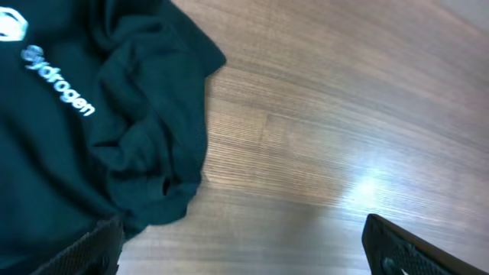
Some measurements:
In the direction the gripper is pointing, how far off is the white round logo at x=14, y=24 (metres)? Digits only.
0.111

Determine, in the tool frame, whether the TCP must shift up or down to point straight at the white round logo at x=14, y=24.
up

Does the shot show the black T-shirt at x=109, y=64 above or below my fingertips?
above

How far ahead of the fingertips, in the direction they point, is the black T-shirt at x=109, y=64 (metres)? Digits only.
0.143

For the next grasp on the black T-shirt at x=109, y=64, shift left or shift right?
left

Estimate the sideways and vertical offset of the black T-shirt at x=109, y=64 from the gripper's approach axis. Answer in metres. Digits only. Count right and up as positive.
-0.114, 0.036

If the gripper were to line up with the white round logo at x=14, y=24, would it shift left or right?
left

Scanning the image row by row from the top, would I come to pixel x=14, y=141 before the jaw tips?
yes

